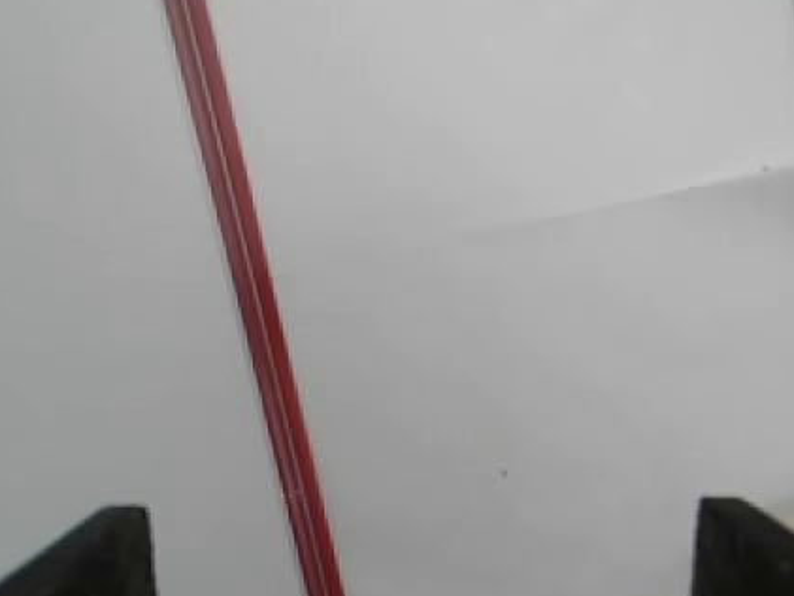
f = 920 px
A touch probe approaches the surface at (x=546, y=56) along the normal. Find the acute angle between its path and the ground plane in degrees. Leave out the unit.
90
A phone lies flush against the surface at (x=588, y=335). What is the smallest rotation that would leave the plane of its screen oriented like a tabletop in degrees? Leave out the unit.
0
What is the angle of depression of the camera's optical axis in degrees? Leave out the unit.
82
